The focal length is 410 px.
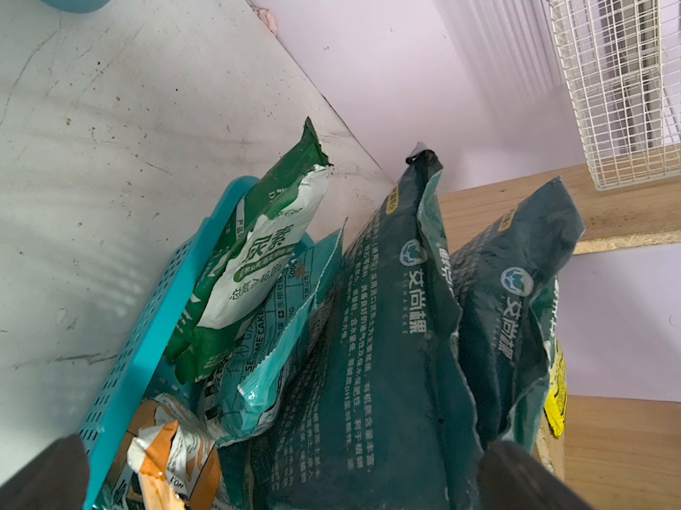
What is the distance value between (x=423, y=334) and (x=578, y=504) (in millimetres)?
134

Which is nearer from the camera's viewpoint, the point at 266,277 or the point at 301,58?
the point at 266,277

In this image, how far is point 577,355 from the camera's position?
862 millimetres

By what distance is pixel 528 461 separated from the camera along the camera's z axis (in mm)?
96

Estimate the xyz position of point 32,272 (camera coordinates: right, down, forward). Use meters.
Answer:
(-0.219, 0.012, 0.268)

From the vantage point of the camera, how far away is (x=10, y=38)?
266 millimetres

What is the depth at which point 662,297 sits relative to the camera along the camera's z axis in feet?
2.732

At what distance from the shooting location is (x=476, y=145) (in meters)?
0.699

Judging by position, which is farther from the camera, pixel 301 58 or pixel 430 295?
pixel 301 58

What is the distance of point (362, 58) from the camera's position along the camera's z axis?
0.566 meters

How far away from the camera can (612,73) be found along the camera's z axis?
54.0 cm

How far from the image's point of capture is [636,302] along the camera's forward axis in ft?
2.788

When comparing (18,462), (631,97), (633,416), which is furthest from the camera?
(633,416)

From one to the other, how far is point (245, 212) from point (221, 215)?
0.018m

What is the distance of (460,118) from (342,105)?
0.183 metres

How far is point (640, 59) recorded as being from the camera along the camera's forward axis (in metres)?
0.515

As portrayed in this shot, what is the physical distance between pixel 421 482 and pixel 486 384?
0.204 feet

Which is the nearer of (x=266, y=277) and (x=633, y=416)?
(x=266, y=277)

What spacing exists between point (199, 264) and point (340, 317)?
9.9 centimetres

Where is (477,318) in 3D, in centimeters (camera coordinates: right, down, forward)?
(7.7, 3.3, 25.2)

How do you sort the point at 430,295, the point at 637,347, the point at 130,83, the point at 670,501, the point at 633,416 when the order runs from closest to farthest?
the point at 430,295 < the point at 130,83 < the point at 670,501 < the point at 633,416 < the point at 637,347

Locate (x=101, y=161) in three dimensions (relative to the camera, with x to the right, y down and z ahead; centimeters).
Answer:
(-20.0, -7.4, 31.8)

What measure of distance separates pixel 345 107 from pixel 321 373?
1.574 ft
